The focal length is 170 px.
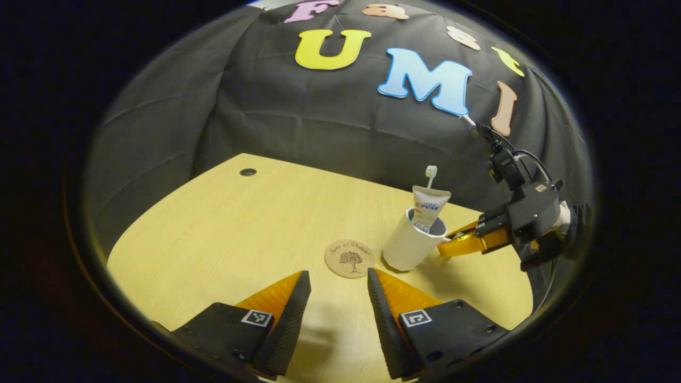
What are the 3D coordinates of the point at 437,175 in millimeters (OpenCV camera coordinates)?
(467, -95, 716)

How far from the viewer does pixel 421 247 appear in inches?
10.03

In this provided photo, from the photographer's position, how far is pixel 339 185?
594mm

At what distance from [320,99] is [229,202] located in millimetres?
632

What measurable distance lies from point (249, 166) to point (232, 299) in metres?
0.554

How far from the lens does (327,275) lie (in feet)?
0.894

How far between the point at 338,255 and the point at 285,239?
116mm

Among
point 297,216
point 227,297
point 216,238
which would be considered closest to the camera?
point 227,297

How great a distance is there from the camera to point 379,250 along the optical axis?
14.00 inches

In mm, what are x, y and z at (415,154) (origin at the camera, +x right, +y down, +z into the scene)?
(343, -201, 700)

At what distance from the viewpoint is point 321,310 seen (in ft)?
0.675

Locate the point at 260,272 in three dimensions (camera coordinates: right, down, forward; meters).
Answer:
(-0.140, 0.158, 0.242)

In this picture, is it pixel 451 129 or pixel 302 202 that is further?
pixel 451 129

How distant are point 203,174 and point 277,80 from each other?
25.14 inches

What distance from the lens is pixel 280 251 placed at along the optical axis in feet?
0.973

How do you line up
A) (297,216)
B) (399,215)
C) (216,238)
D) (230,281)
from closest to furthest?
1. (230,281)
2. (216,238)
3. (297,216)
4. (399,215)

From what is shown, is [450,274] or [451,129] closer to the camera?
[450,274]

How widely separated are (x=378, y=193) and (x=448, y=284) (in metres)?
0.421

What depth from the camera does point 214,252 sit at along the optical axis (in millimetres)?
242

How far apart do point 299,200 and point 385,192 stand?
32.8cm

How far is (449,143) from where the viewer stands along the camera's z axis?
0.638m

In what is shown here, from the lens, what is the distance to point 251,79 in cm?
64.7

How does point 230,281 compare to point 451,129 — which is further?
point 451,129
